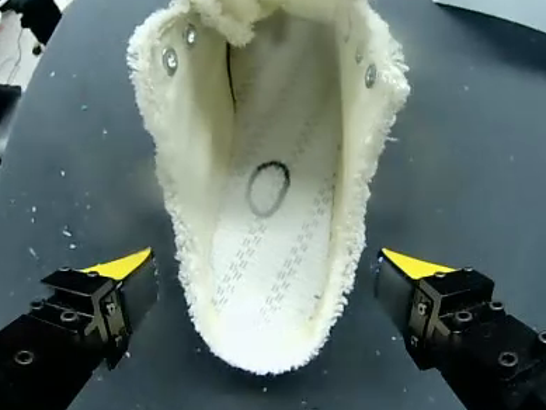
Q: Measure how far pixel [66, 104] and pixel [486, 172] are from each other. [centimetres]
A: Around 32.9 cm.
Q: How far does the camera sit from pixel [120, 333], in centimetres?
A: About 8.1 cm.
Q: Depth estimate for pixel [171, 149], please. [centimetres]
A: Depth: 10.2 cm.
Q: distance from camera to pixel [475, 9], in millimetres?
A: Roughly 218 mm.
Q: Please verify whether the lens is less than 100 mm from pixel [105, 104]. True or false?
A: False
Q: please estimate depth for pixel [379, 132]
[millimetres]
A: It's 89 mm away.
